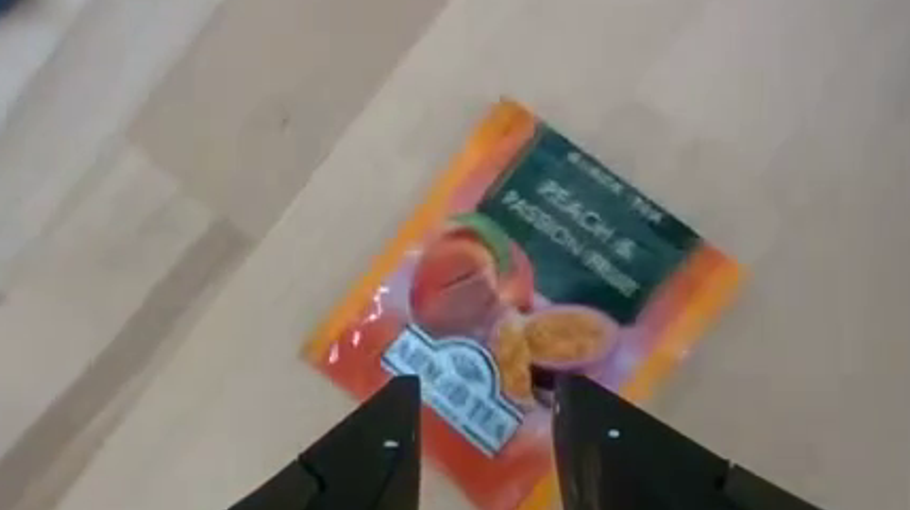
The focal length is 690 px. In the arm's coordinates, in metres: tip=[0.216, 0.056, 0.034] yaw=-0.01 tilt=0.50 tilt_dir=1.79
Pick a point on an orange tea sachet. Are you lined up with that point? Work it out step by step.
Orange tea sachet: at (526, 313)
Going straight down, the gripper lands at: (473, 401)
Offset right in the picture ≈ 0.012 m
Offset up in the picture ≈ 0.018 m
Picture right, in the arm's axes = (cos(yaw), sin(yaw)) = (cos(-0.01), sin(-0.01)) = (1.000, -0.010)
Picture up, in the arm's axes = (-sin(yaw), cos(yaw)) = (0.010, 1.000)
Move = offset right · picture right + offset up · picture up = 0.012 · (1.000, -0.010) + 0.018 · (0.010, 1.000) = (0.012, 0.018) m
Target = tip + move = (0.216, 0.056) + (0.012, 0.018) = (0.228, 0.074) m
Distance to move = √(0.012² + 0.018²) = 0.022 m
Lined up (within 0.02 m)? 0.022 ≥ 0.02, so no
